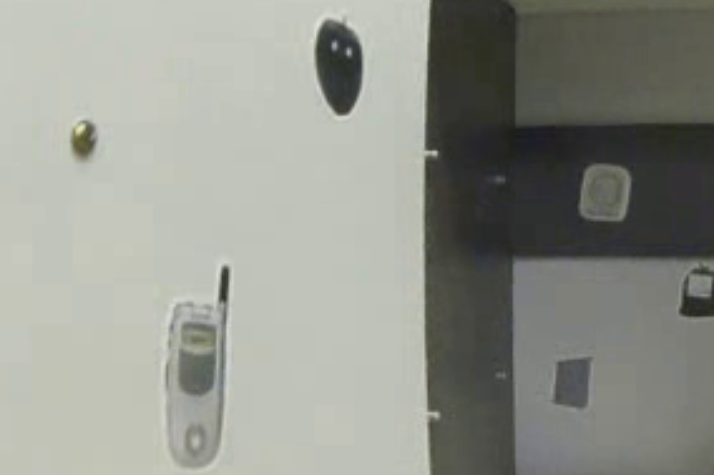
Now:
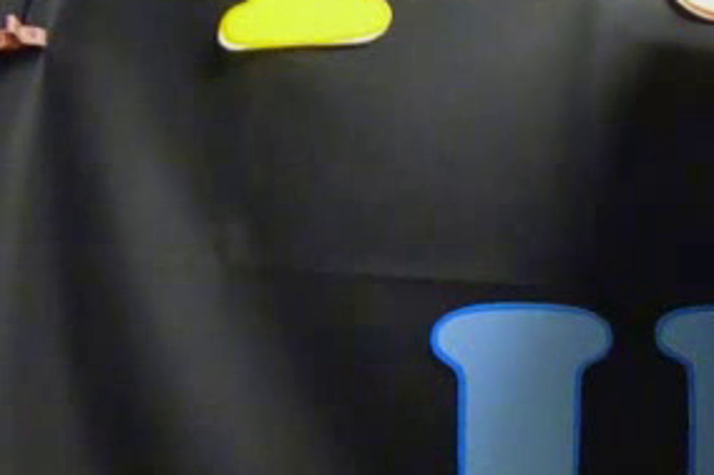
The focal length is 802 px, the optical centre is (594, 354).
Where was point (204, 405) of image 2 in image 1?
hidden
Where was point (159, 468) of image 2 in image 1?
hidden
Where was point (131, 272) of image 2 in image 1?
hidden
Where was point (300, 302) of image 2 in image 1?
hidden
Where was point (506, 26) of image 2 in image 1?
out of view
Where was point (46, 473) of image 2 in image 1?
out of view
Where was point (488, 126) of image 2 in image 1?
hidden
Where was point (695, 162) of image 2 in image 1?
hidden
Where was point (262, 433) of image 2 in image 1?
hidden
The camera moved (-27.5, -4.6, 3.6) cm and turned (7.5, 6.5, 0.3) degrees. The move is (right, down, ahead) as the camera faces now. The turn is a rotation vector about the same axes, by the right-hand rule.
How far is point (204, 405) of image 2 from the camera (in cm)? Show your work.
Match in image 1: hidden, so can't triangulate
Depth by eye ≈ 66.0 cm
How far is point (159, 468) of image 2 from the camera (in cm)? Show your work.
Match in image 1: hidden, so can't triangulate
Depth by eye ≈ 65.2 cm
